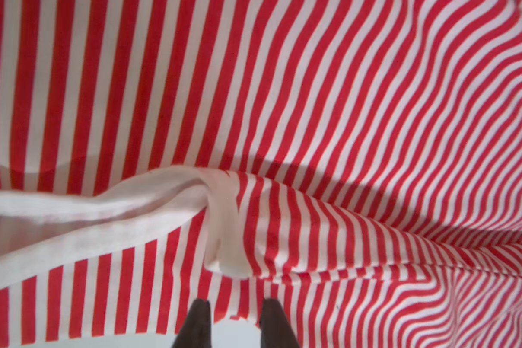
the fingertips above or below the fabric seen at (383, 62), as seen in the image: below
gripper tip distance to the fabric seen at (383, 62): 0.12m
